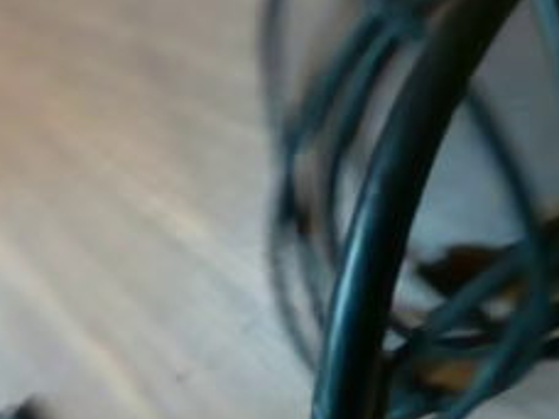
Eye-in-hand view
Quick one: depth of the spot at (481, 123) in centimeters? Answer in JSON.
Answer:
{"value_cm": 20.9}
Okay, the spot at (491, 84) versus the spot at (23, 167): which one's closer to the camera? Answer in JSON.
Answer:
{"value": "spot at (491, 84)"}
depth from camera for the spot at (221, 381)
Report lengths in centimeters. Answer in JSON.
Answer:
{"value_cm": 34.9}
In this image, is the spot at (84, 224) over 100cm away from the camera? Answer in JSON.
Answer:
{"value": false}
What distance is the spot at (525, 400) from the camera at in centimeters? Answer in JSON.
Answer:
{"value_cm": 22.5}
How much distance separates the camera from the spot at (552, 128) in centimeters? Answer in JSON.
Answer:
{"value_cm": 19.9}
